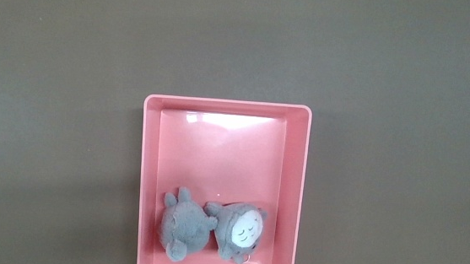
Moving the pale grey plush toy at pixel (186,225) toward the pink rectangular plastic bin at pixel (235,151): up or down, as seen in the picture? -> up
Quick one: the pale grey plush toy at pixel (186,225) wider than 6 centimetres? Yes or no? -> Yes.
